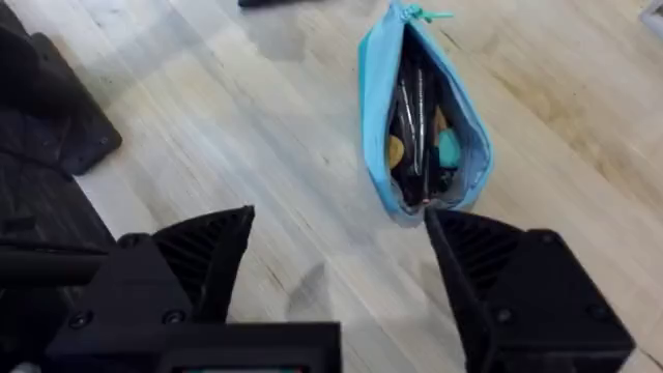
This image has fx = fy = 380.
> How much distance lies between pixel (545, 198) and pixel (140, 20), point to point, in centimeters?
Somewhere around 53.9 centimeters.
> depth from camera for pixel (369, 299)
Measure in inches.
Somewhere near 15.4 inches.
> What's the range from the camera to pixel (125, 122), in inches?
Roughly 18.2 inches from the viewpoint.
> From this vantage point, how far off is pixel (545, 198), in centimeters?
Depth: 40.4 centimeters.
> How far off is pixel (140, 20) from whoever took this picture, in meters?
0.496 meters, roughly.
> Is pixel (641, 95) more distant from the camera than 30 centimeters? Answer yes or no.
yes
